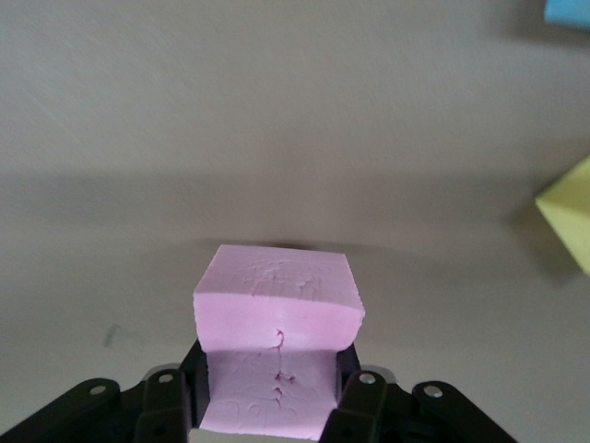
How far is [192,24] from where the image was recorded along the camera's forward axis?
0.185 m

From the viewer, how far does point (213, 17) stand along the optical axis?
0.604ft

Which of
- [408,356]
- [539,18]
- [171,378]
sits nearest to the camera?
[171,378]

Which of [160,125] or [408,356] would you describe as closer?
[160,125]

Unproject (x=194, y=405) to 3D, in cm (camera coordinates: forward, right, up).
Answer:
(12.2, -3.6, -6.2)

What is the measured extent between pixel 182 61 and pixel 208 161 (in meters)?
0.054

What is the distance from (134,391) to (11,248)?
0.165 m

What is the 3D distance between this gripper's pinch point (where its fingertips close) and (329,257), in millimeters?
54

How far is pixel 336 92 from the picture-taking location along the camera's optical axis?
0.194 m

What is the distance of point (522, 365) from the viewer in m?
0.241

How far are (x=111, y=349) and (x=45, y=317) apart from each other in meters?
0.046

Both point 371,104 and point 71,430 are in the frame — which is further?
point 371,104

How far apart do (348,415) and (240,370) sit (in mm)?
59

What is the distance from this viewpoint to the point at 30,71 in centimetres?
19.2

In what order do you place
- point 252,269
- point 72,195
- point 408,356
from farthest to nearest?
point 408,356, point 72,195, point 252,269

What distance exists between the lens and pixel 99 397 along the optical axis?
10.3 cm

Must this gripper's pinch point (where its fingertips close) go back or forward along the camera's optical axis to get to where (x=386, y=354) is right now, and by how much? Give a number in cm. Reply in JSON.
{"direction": "forward", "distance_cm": 7.4}

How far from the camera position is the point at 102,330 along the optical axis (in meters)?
0.234

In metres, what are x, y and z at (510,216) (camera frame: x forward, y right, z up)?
(0.213, 0.127, 0.005)

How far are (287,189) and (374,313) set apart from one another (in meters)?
0.098

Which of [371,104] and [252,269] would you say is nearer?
[252,269]

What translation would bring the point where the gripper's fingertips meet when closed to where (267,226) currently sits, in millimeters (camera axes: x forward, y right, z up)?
(50, -8, 62)

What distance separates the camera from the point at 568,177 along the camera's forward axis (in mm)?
203

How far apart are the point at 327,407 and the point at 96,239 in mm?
168

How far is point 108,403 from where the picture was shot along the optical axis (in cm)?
10.4

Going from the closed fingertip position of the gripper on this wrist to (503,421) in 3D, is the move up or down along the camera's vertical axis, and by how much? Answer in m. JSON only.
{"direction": "down", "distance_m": 0.078}

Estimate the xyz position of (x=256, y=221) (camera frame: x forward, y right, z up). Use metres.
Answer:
(0.213, -0.025, 0.003)
